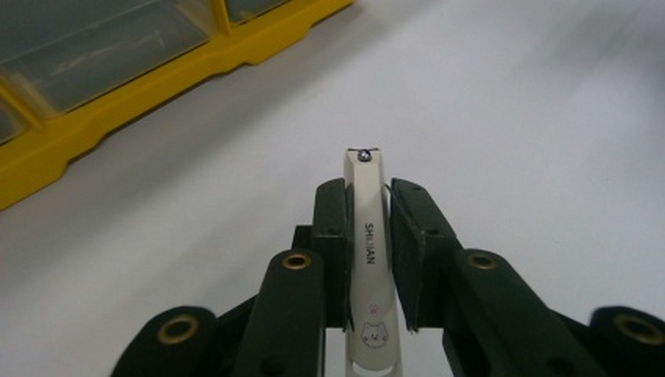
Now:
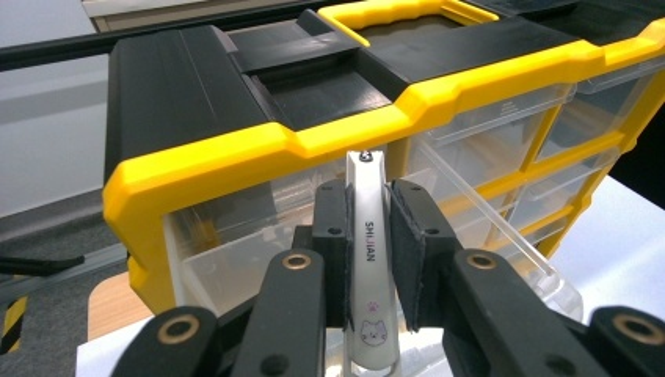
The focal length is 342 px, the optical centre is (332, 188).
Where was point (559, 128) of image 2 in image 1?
out of view
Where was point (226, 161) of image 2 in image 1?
out of view
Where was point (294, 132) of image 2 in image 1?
out of view
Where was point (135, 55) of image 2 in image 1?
out of view
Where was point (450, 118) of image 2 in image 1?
out of view
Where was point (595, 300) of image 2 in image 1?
[438, 25]
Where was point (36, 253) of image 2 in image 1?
out of view
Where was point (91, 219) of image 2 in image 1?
out of view
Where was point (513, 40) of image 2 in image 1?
out of view
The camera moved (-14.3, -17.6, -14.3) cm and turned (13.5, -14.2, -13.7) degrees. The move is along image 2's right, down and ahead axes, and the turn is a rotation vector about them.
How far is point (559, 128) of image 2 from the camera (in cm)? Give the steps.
Same point in image 1: out of view, so can't triangulate
Depth by eye ~ 26.1 cm
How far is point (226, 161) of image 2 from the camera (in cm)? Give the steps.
Same point in image 1: out of view, so can't triangulate
Depth by eye ~ 12.6 cm
